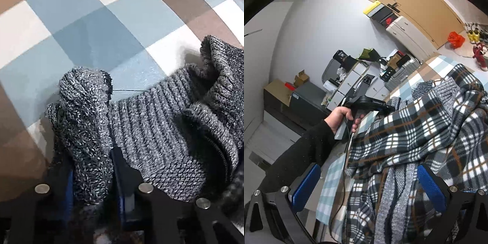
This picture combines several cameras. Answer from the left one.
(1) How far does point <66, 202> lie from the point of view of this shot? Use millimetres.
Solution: That's 73 mm.
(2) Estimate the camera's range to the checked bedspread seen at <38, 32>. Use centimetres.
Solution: Around 12 cm.
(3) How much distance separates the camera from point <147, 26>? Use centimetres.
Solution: 14 cm or so.
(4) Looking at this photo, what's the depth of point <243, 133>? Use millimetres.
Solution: I'd estimate 114 mm.
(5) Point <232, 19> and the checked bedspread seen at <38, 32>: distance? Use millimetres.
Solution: Just about 190 mm.
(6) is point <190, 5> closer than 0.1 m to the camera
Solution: no
